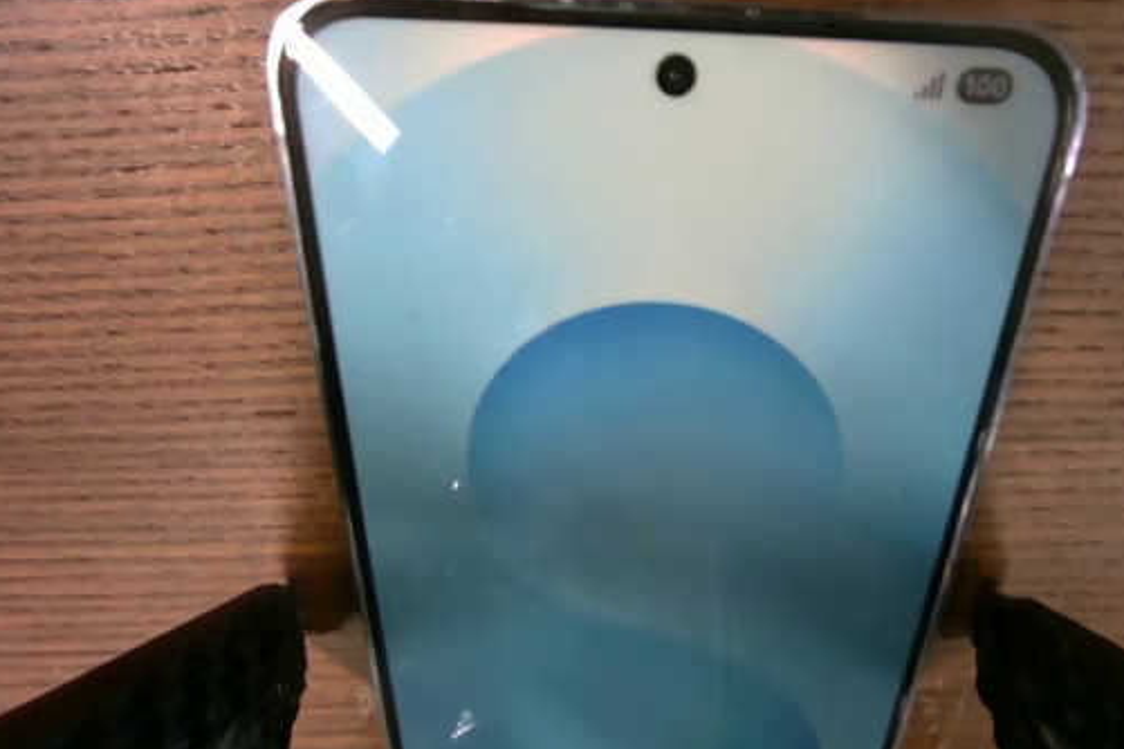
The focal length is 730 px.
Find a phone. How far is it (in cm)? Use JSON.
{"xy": [678, 214], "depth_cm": 7.3}
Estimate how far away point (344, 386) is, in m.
0.082
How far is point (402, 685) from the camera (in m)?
0.101
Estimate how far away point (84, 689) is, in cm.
6.5
